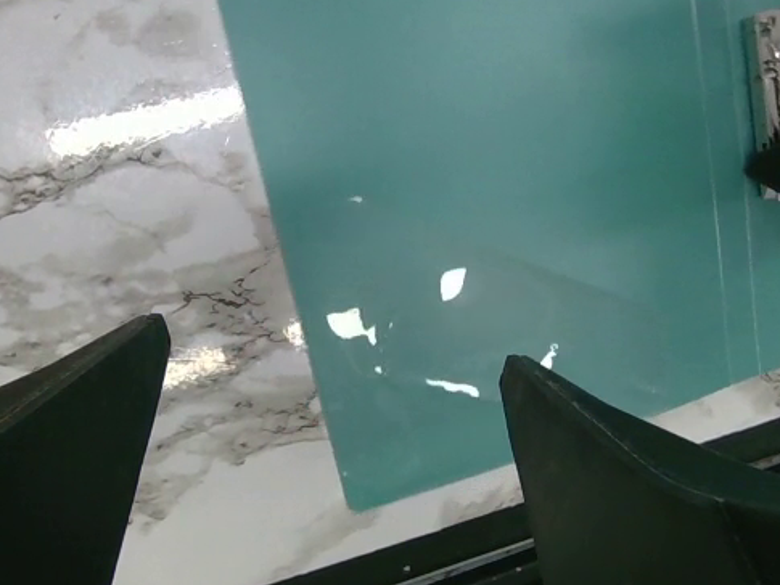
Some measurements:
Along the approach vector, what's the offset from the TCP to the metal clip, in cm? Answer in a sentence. The along-axis distance from the fingertips to the metal clip works out to 23.0 centimeters.
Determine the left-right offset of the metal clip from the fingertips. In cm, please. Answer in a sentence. With respect to the gripper tips, the lateral displacement of the metal clip is 22.6 centimeters to the right.
